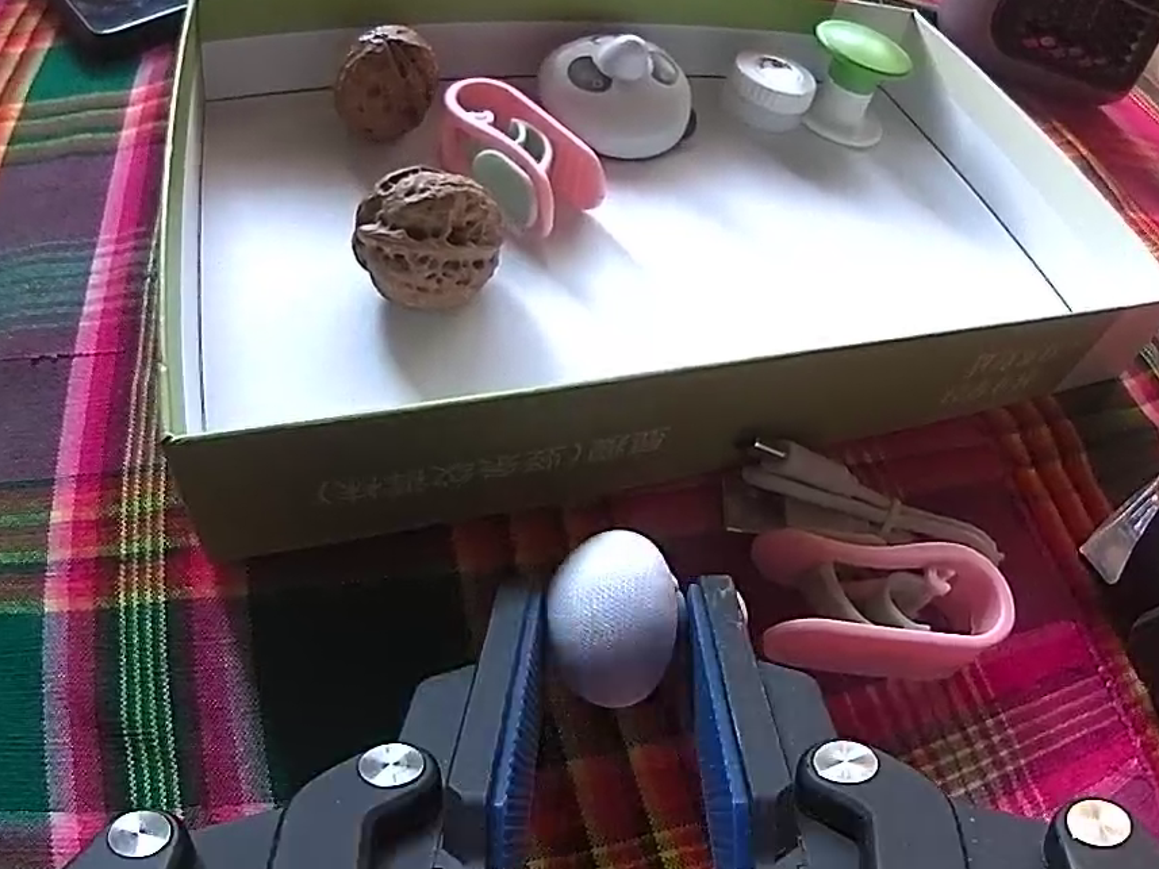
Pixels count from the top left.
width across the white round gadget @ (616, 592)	1.8 cm
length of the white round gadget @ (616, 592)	2.6 cm
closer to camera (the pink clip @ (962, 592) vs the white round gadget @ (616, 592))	The white round gadget
